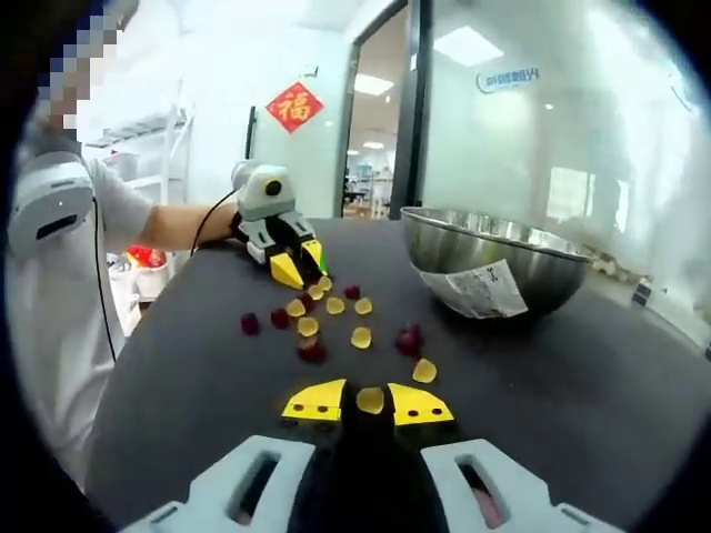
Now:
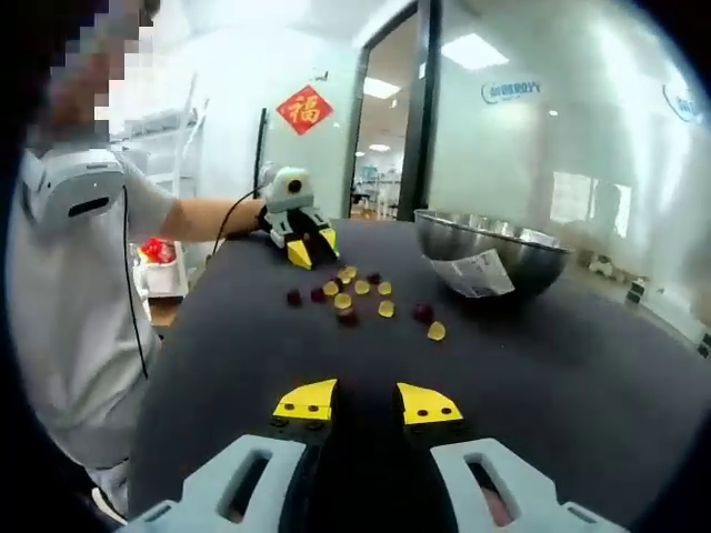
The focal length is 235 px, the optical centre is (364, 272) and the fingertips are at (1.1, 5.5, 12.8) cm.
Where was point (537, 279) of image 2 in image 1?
[553, 296]
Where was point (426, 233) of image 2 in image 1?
[414, 236]
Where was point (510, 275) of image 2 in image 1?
[522, 294]
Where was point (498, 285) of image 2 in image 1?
[507, 306]
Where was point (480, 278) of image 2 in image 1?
[485, 296]
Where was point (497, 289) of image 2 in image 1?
[505, 310]
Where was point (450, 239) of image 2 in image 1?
[443, 244]
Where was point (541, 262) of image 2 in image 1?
[559, 275]
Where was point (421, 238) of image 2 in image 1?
[408, 242]
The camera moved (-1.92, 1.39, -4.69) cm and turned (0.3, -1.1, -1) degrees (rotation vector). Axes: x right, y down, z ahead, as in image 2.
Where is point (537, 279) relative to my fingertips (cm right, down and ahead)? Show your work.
Match in image 1: (553, 296)
Lens distortion: too large to triangulate
Depth ≈ 17.4 cm
Right of the camera ≈ 15.8 cm
Down from the camera ≈ 0.6 cm
Offset = (right, down, depth) - fingertips = (15.8, 0.6, 17.4) - (1.1, 5.5, 12.8) = (14.7, -4.9, 4.6) cm
Is that point where the fingertips would close? no
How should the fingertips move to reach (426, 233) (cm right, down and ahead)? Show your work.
Match in image 1: (414, 236)
Lens distortion: small
Corrected for the turn = (414, 236) rotated by (-0.3, 1.1, 1) degrees = (419, 238)
Parallax in x = 419 - 426 = -7 px, too small to triangulate
Depth ≈ 24.1 cm
Right of the camera ≈ 6.5 cm
Down from the camera ≈ -4.2 cm
Offset = (right, down, depth) - fingertips = (6.5, -4.2, 24.1) - (1.1, 5.5, 12.8) = (5.4, -9.7, 11.3) cm
Is that point where the fingertips would close? no
